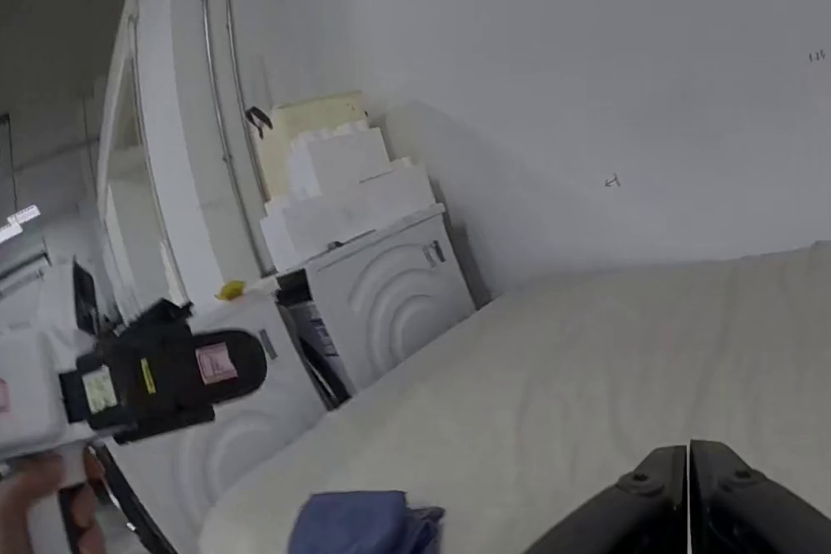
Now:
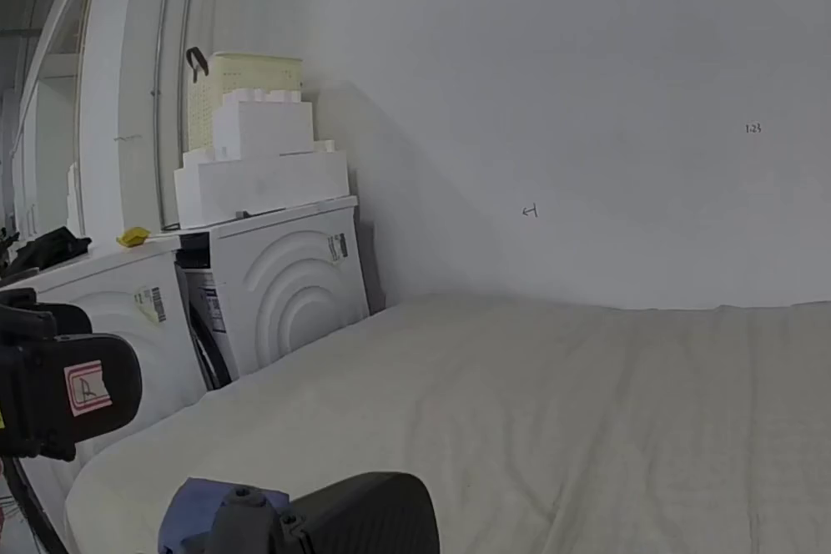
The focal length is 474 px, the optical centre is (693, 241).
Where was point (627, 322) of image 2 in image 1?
[723, 273]
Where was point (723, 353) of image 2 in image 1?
[821, 290]
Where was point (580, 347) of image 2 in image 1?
[679, 306]
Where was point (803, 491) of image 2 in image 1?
out of view
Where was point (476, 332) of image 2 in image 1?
[578, 308]
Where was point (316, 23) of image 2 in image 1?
[366, 53]
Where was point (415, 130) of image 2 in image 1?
[485, 128]
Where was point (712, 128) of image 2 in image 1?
[774, 63]
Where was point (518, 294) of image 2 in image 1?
[615, 264]
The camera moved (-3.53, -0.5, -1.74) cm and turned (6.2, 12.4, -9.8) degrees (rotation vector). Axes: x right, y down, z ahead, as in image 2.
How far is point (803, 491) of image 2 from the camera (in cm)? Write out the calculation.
Same point in image 1: out of view, so can't triangulate
Depth ≈ 51.2 cm
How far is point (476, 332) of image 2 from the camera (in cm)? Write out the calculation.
Same point in image 1: (578, 308)
Lens distortion: too large to triangulate
Depth ≈ 105.4 cm
